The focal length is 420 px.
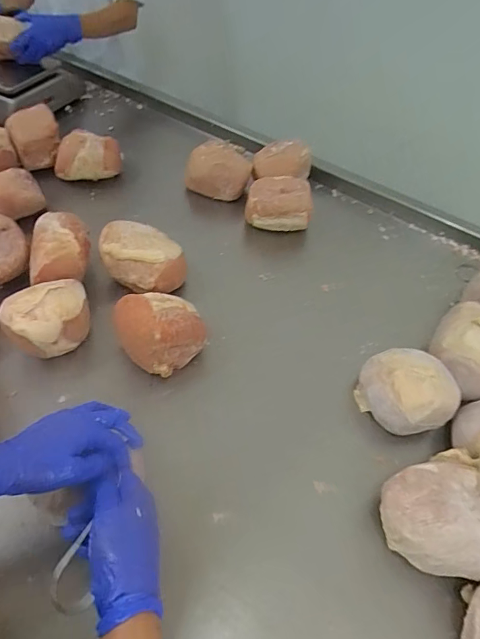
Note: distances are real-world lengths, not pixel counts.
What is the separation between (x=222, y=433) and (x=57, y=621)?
285 millimetres

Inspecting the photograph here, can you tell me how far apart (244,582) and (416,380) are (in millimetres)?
336

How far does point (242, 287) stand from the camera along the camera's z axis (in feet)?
2.565

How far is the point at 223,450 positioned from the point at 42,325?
0.311 metres

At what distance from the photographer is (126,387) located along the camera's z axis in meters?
0.645

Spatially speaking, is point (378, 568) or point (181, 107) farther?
point (181, 107)

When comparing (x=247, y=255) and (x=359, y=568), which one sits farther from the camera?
(x=247, y=255)

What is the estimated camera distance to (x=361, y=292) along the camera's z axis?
790 mm

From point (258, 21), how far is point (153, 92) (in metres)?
0.432

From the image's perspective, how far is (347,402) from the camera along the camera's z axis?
66.4cm

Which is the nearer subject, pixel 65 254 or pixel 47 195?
pixel 65 254

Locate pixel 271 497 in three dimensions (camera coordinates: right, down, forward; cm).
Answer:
(4.1, 23.2, 57.1)

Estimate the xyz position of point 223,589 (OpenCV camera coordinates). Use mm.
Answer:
(-20, 308, 502)

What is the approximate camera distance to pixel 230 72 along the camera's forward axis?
98.7 cm

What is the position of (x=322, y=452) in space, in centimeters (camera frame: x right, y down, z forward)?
(11.5, 18.5, 61.1)

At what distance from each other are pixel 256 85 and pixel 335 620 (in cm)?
109.1

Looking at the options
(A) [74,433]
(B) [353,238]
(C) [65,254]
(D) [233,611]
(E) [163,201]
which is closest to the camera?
(A) [74,433]

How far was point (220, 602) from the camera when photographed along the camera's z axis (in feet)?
1.622

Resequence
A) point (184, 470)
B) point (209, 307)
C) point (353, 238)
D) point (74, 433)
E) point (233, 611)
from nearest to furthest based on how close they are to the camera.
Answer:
point (74, 433) → point (233, 611) → point (184, 470) → point (209, 307) → point (353, 238)

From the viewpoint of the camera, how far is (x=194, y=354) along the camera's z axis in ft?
2.169

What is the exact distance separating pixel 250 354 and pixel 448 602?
0.393m

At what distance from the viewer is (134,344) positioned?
0.608 m

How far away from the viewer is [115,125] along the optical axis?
110.1 centimetres
